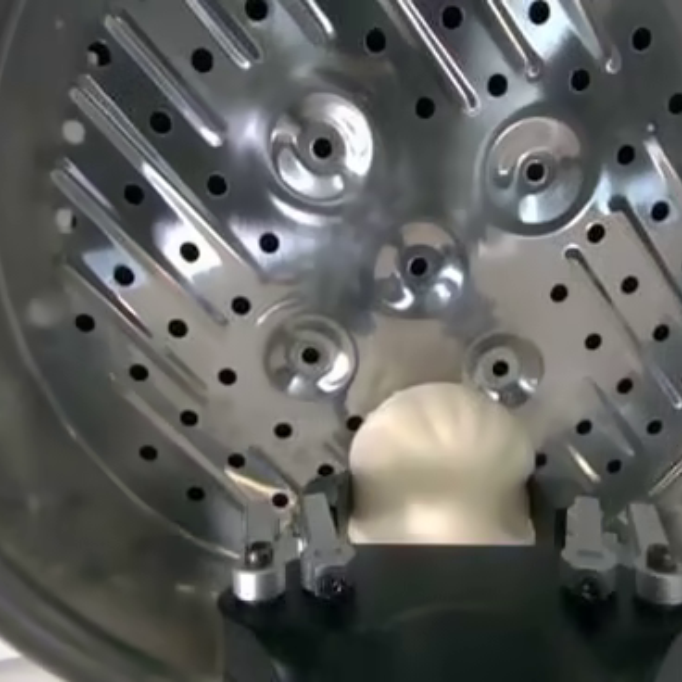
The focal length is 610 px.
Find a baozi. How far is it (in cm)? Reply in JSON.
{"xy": [440, 458], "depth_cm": 21.9}
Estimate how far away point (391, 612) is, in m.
0.134
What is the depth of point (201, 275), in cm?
21.0
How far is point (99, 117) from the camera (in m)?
0.189
